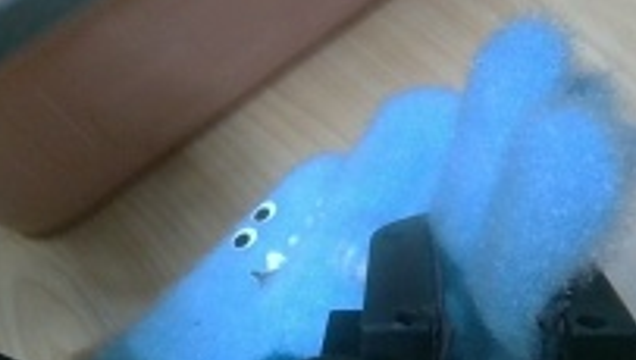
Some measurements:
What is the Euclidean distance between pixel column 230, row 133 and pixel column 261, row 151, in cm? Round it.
2cm.
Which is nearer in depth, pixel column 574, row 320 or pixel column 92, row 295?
Pixel column 574, row 320.
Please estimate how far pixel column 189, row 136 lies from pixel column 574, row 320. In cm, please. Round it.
22cm.
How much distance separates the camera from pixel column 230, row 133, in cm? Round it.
27cm.
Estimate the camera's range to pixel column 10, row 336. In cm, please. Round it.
25cm.
